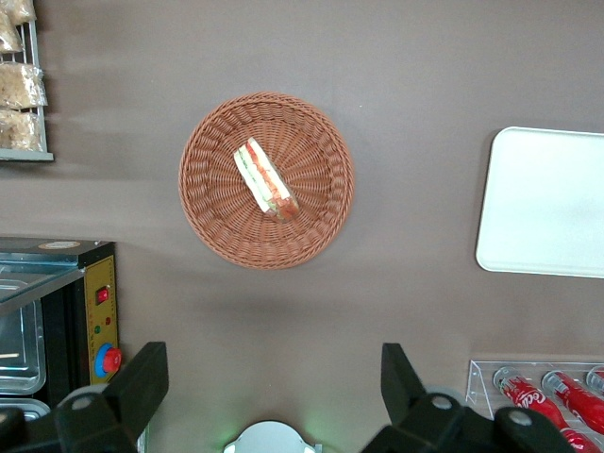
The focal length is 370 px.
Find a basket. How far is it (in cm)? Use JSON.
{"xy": [204, 203], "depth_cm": 64.4}
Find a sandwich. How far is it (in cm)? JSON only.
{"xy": [266, 179], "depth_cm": 55.8}
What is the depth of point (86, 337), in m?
0.586
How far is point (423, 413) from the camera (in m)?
0.099
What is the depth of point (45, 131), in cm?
63.8
